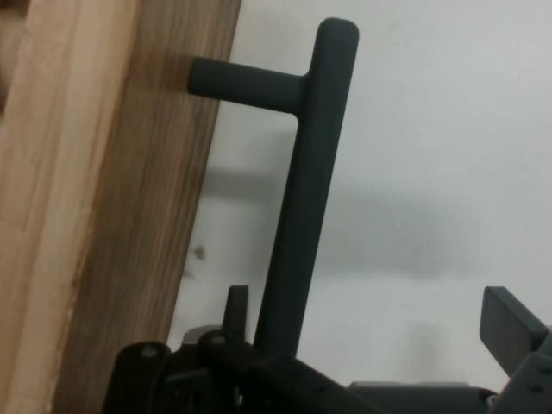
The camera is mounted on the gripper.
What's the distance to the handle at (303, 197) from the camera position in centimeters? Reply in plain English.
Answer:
About 15.8 cm from the camera.
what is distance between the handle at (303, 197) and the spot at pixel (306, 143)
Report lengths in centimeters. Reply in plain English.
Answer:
I get 1.7 cm.
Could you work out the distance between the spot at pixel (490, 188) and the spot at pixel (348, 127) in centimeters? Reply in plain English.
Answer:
About 7.3 cm.
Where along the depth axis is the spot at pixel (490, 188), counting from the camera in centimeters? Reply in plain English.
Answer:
Looks like 24.8 cm.
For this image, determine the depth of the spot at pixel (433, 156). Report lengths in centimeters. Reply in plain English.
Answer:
25.2 cm.
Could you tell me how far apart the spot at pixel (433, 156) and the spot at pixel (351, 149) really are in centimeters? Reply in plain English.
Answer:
Approximately 3.9 cm.
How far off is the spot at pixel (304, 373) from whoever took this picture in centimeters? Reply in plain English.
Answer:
It's about 10.6 cm away.
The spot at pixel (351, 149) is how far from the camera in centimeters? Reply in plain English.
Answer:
Approximately 25.4 cm.
